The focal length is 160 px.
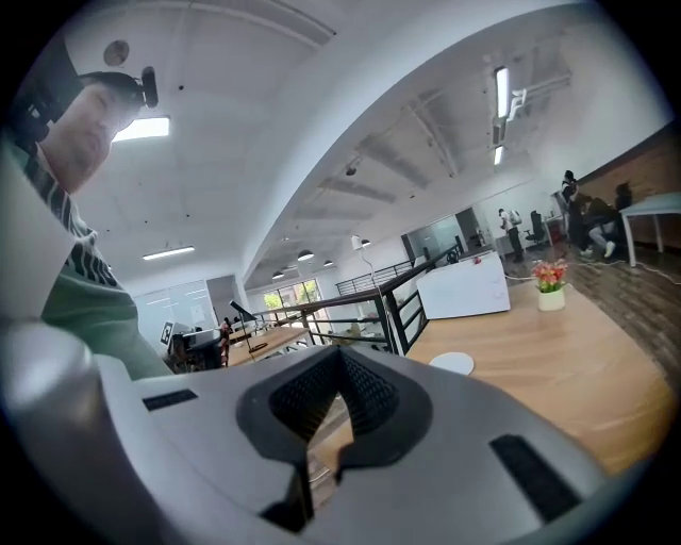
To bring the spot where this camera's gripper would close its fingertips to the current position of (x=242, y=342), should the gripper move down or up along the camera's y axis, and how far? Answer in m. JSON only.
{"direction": "down", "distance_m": 0.871}

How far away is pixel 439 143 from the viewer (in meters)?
2.814

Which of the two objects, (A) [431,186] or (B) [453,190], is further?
(A) [431,186]

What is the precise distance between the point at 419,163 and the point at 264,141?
4.119 metres

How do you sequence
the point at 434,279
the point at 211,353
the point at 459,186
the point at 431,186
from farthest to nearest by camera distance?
the point at 431,186
the point at 459,186
the point at 434,279
the point at 211,353

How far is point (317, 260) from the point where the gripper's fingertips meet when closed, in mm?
7782

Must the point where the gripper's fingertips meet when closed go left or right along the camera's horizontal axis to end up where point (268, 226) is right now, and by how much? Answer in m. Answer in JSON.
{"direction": "left", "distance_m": 1.093}

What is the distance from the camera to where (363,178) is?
4343 mm

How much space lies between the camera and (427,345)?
62.7cm

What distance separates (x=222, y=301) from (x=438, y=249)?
341.60 inches

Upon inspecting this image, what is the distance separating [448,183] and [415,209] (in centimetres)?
167.0

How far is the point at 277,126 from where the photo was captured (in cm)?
167.3

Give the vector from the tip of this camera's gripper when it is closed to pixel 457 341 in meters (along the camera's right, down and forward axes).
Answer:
(0.487, 0.247, 0.450)

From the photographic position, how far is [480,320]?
0.605 m

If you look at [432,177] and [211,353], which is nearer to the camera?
[211,353]

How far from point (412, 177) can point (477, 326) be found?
554.3 centimetres

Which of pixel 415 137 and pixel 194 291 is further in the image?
pixel 194 291

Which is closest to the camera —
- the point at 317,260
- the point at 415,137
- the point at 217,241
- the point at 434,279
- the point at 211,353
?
the point at 211,353

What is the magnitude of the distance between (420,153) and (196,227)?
638.4 centimetres

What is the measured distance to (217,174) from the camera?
2349 millimetres

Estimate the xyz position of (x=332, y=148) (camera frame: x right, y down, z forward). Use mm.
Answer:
(-79, -965, 1098)

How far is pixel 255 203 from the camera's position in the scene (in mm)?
2688

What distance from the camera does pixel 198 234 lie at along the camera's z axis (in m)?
3.685

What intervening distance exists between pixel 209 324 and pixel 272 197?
4.017 metres

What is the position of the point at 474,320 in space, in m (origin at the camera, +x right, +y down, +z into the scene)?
(0.642, 0.251, 0.634)

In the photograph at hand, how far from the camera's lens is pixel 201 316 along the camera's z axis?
137.53 inches

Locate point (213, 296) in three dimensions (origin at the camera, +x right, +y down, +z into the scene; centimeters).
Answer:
(-393.6, 81.8, 408.8)
